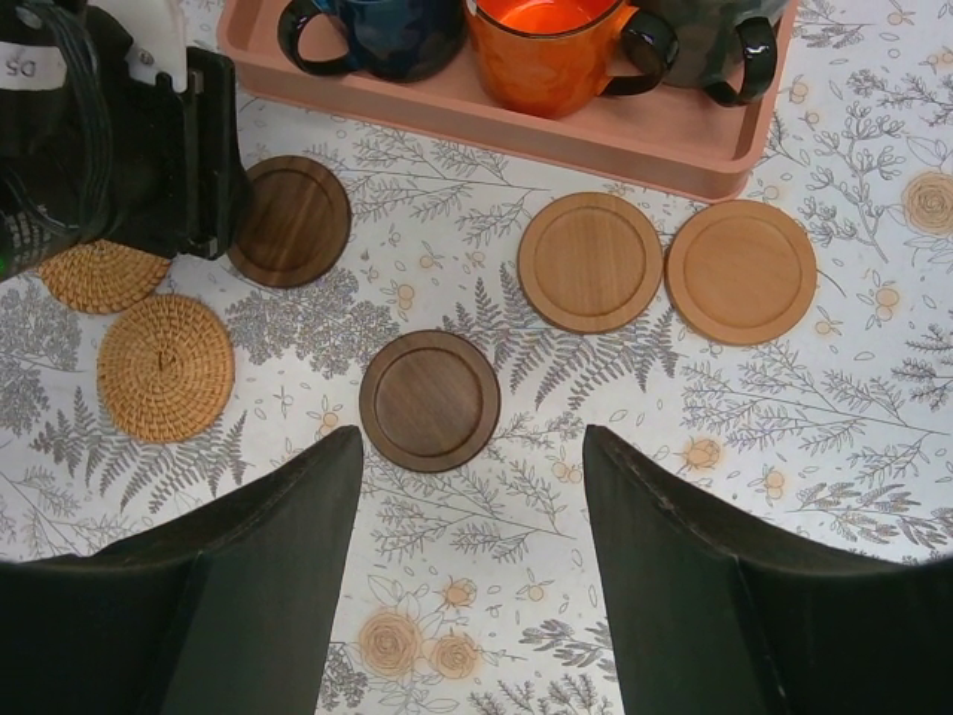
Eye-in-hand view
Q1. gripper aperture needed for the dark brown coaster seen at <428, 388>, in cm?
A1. Looks like 8.9 centimetres.

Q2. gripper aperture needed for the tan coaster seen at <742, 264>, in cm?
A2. Looks like 8.8 centimetres.

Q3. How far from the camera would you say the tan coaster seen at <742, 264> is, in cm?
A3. I'd say 35.7 centimetres.

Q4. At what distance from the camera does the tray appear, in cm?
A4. I'd say 35.8 centimetres.

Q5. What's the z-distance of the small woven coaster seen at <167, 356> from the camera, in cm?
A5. Looks like 38.9 centimetres.

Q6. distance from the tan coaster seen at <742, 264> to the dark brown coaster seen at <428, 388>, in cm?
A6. Around 20.8 centimetres, point to point.

